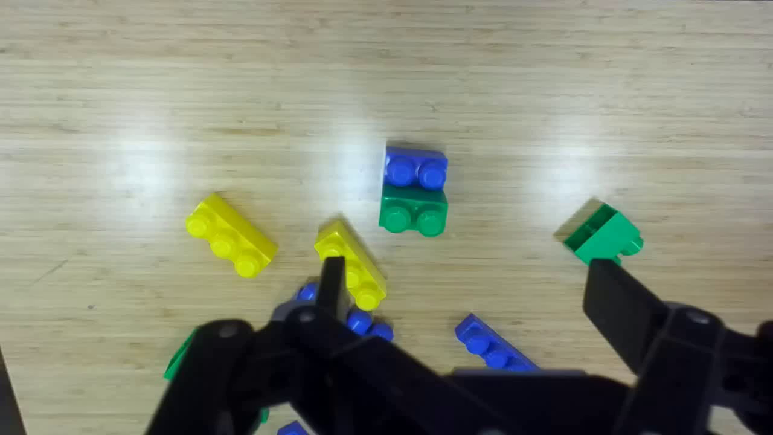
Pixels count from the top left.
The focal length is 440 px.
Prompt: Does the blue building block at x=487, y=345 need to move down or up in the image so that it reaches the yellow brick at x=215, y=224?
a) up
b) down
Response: a

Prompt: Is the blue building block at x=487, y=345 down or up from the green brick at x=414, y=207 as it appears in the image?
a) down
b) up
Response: a

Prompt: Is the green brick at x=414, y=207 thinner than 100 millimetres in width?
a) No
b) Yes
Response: b

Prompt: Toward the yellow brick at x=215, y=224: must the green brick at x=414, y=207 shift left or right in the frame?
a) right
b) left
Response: b

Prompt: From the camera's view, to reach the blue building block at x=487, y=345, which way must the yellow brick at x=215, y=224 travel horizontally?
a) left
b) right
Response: b

